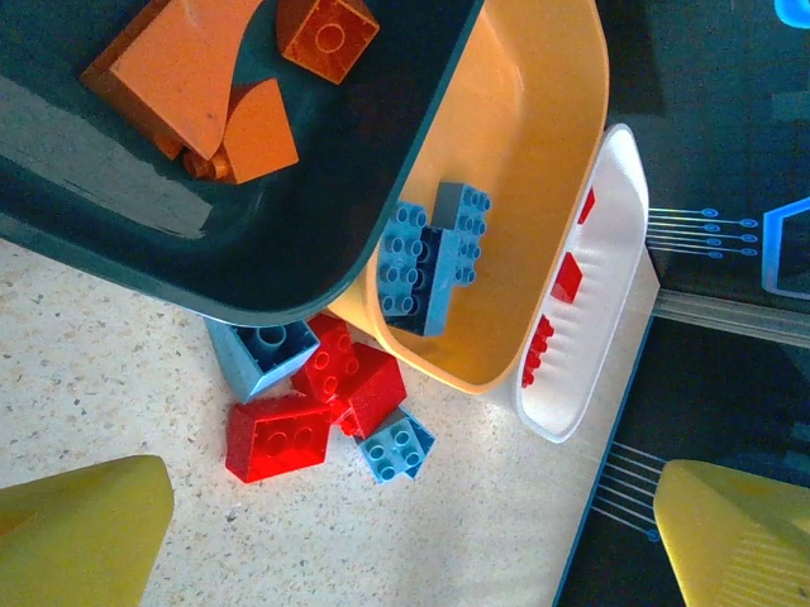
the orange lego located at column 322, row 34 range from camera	21 centimetres.
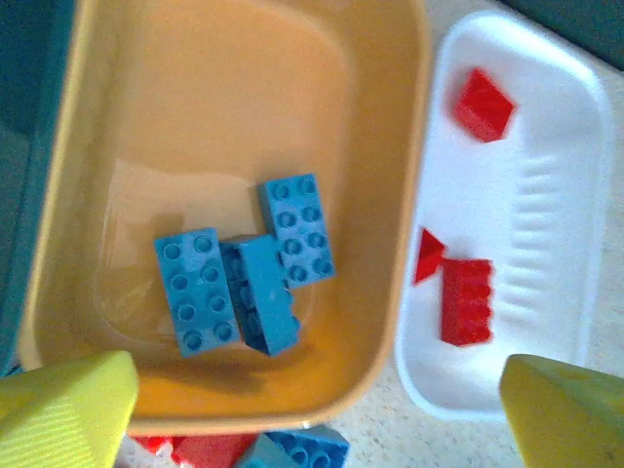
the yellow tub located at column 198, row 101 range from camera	22 centimetres.
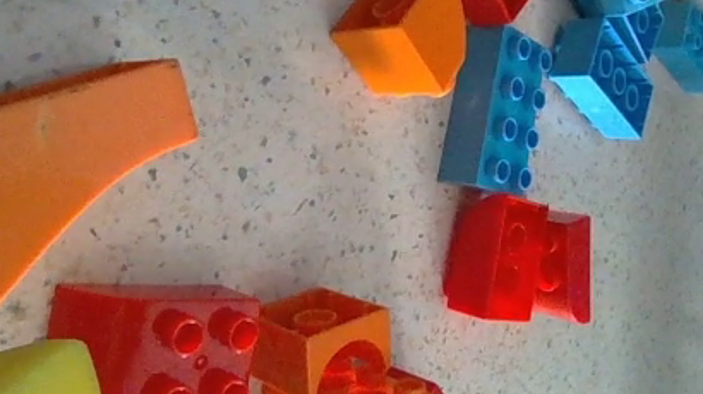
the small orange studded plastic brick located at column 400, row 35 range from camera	20 centimetres.
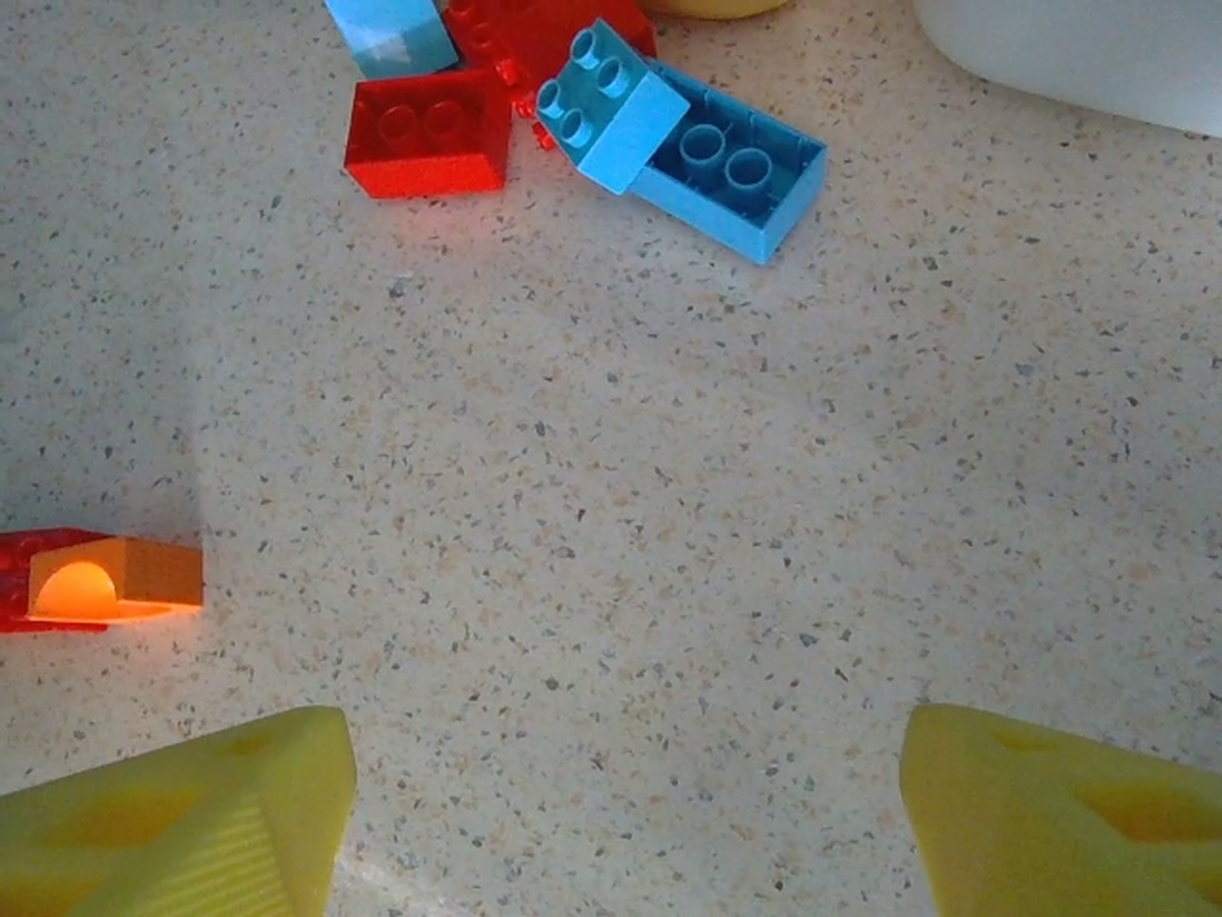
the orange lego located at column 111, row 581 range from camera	21 centimetres.
